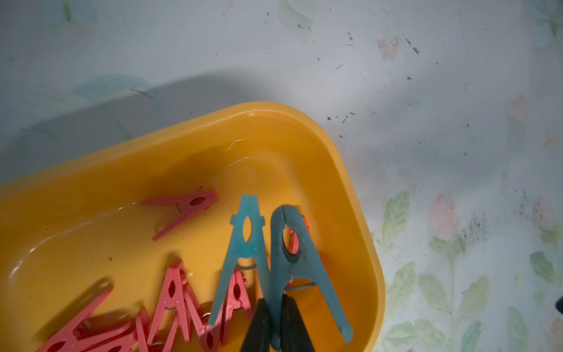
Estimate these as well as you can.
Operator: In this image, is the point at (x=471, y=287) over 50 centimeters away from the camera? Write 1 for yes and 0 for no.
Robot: 0
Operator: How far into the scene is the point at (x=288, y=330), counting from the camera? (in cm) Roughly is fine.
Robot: About 7 centimeters from the camera.
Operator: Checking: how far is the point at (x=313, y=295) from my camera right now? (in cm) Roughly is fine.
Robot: The camera is 17 centimeters from the point at (x=313, y=295).
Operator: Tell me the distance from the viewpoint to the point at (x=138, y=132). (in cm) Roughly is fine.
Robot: Somewhere near 16 centimeters.
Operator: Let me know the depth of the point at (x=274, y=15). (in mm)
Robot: I'd estimate 182 millimeters.
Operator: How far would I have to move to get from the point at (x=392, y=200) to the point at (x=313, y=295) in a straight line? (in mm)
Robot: My estimate is 118 millimeters.
